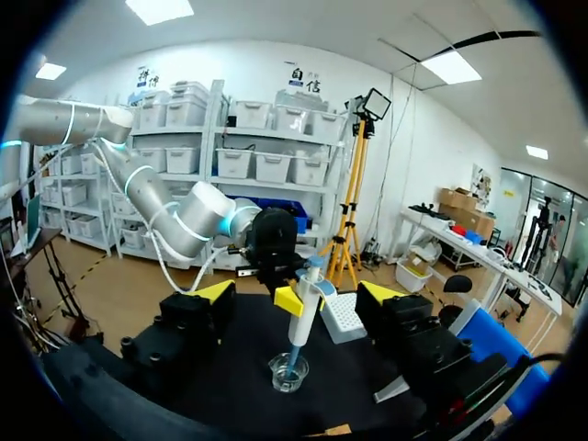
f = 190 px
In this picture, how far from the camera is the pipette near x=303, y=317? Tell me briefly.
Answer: I'd say 21 cm.
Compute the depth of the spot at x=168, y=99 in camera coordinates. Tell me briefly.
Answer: Looks like 122 cm.
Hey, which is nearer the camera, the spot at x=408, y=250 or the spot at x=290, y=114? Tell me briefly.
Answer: That's the spot at x=290, y=114.
